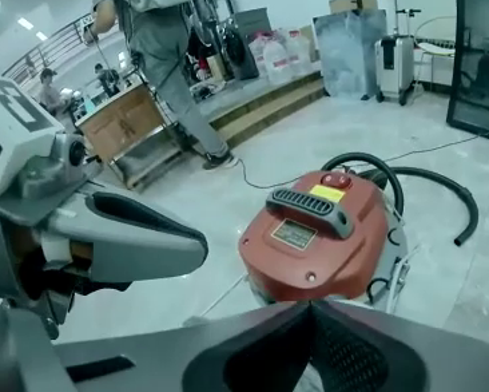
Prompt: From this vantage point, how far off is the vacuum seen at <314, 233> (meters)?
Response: 0.275

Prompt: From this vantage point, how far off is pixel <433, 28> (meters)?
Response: 1.034

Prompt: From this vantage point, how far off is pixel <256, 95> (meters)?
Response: 2.046

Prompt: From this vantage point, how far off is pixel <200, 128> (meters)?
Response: 1.357

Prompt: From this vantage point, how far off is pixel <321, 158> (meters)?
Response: 1.149

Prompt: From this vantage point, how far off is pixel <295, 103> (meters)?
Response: 1.849

